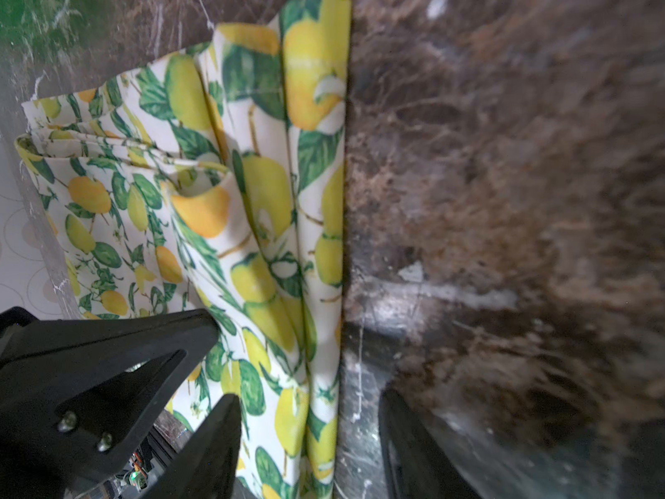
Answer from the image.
> What's the camera depth reading for pixel (25,416)? Answer in a sentence.
The distance from the camera to pixel (25,416) is 9.3 centimeters.
> At what distance from the camera does pixel (284,327) appear? Answer in a sentence.
Relative to the camera, pixel (284,327) sits at a depth of 9.2 centimeters.
> how far away is pixel (407,121) from the camera in this shot
Answer in a sentence.
In camera coordinates, pixel (407,121) has a depth of 7.2 centimeters.
> Estimate, in the real 3D scene, the distance from pixel (119,299) to pixel (407,121). Answer in a sentence.
The vector from pixel (119,299) to pixel (407,121) has a length of 21.1 centimeters.
> How far into the scene is pixel (140,196), counting from the camera? Answer in a sentence.
The distance between the lens and pixel (140,196) is 13.3 centimeters.
> How far do you reckon pixel (25,416) is from pixel (140,196)? Answer in a sentence.
The segment joining pixel (25,416) and pixel (140,196) has a length of 9.3 centimeters.
> Need depth of pixel (386,96) from the camera. Answer in a sentence.
Judging by eye, pixel (386,96) is 7.3 centimeters from the camera.
> More than 30 centimeters between the camera and pixel (30,136)? (yes/no)
no
